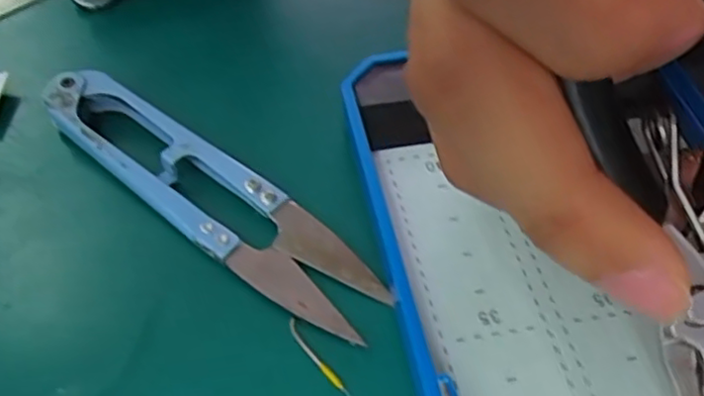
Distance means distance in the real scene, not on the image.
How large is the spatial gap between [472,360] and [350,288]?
0.031m

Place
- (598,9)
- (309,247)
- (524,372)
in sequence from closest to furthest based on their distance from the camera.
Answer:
(598,9)
(524,372)
(309,247)

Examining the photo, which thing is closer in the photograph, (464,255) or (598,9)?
(598,9)

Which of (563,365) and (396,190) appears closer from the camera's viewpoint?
(563,365)

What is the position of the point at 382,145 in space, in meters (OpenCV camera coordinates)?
(0.008, -0.013, 0.172)

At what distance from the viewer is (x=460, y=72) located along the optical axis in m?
0.102

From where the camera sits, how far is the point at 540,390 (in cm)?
13.4

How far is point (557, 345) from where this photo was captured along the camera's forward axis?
0.140 meters

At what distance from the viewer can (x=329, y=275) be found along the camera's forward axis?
153 millimetres

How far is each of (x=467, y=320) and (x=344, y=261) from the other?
3.0 cm

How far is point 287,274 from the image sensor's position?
0.152 metres

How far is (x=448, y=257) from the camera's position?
0.500 feet

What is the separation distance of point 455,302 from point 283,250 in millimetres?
40

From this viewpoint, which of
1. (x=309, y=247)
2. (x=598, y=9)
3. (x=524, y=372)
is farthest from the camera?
(x=309, y=247)

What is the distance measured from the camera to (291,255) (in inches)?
6.12

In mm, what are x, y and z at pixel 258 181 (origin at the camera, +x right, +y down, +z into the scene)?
(-22, -4, 164)

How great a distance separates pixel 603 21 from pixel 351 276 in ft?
0.264

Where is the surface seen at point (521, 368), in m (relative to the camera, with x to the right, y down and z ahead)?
(0.033, 0.034, 0.136)

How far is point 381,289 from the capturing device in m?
0.151

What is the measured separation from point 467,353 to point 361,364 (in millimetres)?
21

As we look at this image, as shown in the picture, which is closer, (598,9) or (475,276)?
(598,9)

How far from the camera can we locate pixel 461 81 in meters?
0.102
